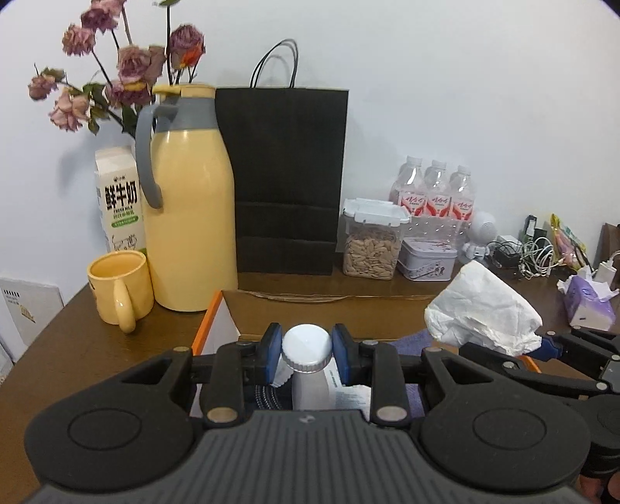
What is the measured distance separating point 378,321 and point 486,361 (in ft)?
0.672

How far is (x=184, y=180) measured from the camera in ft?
1.051

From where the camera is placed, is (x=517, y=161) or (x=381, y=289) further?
(x=517, y=161)

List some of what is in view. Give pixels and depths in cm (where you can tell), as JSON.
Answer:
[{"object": "brown table", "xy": [54, 333]}, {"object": "yellow mug", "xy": [119, 289], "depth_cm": 30.3}, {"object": "white bottle", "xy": [306, 351], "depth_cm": 13.2}, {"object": "tissue pack", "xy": [589, 302]}]

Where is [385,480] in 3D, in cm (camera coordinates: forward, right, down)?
(3.9, 1.4, 3.9)

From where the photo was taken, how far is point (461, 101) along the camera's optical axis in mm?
507

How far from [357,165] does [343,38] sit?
0.905 feet

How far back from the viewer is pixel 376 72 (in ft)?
1.590

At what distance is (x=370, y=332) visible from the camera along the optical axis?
0.354 meters

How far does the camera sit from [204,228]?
0.358m

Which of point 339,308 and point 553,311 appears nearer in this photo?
point 339,308

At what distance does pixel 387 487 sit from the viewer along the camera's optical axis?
1.47 inches

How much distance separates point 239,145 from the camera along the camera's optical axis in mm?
445

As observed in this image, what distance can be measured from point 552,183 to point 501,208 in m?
0.219

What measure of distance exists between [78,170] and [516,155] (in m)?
1.089

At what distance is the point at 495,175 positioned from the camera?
57.7 cm

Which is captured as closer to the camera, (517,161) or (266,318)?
(266,318)

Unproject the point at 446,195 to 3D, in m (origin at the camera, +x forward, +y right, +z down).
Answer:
(0.563, 0.299, -0.137)
